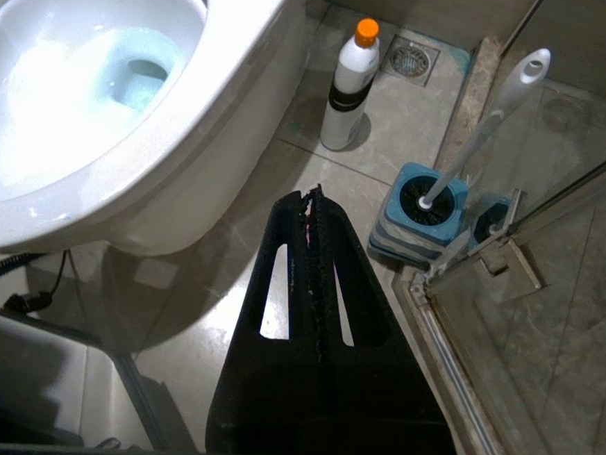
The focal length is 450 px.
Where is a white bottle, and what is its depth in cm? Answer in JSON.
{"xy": [360, 52], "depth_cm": 64.6}
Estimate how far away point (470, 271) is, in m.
0.563
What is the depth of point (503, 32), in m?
0.873
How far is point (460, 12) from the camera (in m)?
0.882
